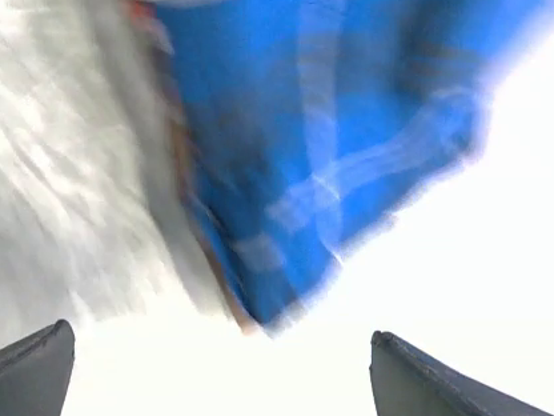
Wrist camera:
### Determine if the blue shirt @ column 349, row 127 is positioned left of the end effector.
No.

